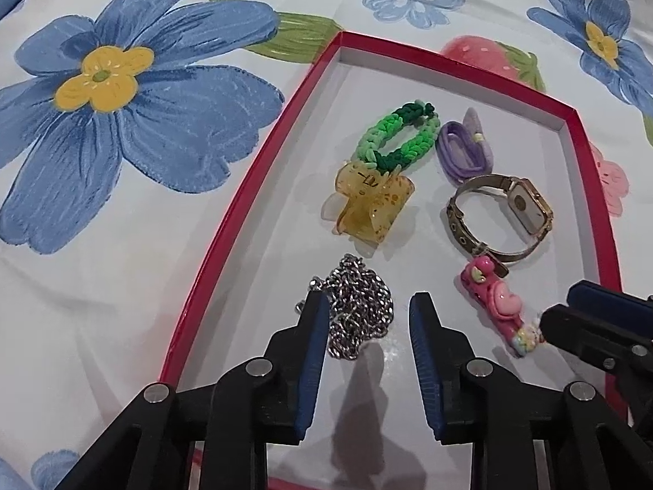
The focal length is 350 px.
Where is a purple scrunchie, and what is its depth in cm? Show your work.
Pixel: (463, 157)
Endpoints: (438, 156), (484, 138)
Size in the image = sqrt((484 - 438)^2 + (156 - 138)^2) = 49 px
Physical size ≈ 3.3 cm
Distance = focal length * physical size / size in the image = 350 * 3.3 / 49 = 23.6 cm
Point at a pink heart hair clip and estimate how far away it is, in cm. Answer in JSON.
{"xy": [489, 290], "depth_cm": 16.7}
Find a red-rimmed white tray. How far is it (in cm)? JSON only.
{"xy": [370, 455], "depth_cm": 12.4}
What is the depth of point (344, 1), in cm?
29.7
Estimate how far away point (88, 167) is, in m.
0.153
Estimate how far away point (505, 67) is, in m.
0.294
